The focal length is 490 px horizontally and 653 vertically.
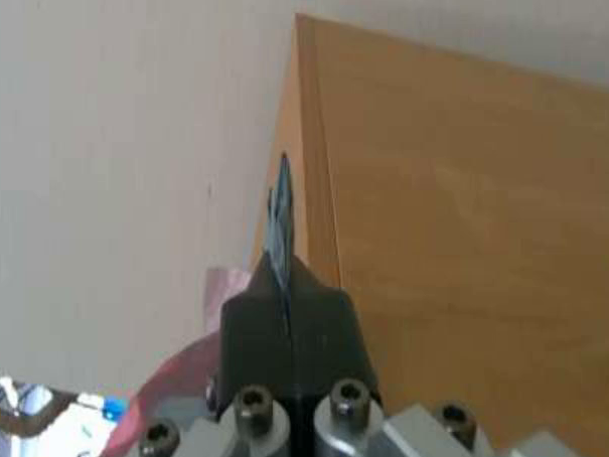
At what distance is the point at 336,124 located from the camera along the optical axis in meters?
0.269

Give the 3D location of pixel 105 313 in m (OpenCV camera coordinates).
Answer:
(-0.225, 0.072, 0.529)

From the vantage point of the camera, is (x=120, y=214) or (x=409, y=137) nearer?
(x=409, y=137)

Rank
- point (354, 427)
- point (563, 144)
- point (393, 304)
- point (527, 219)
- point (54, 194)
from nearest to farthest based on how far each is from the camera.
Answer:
point (354, 427)
point (393, 304)
point (527, 219)
point (563, 144)
point (54, 194)

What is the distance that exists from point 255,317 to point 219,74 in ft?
1.038

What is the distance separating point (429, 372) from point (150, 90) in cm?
32.2

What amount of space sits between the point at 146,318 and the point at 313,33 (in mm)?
314

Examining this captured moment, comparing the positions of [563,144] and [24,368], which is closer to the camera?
[563,144]

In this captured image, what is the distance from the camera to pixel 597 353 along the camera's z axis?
0.204 meters

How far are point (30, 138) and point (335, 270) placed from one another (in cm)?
36.0

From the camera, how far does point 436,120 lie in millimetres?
293

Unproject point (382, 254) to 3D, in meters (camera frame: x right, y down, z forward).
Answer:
(0.031, 0.008, 0.208)

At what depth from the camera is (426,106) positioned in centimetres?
30.3

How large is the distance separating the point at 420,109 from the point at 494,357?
0.466 feet

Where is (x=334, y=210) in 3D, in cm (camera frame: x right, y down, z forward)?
(1.2, -0.6, 21.8)

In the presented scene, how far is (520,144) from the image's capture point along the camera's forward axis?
298 millimetres

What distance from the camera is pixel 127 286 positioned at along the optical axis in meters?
0.512

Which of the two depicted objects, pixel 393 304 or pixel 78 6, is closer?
pixel 393 304

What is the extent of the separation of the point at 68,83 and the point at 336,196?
29.5 centimetres

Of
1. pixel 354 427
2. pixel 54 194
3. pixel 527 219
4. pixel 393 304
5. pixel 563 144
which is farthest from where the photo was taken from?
pixel 54 194

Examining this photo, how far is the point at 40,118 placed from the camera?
418 millimetres

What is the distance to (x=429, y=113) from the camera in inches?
11.70

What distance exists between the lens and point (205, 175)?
1.490ft
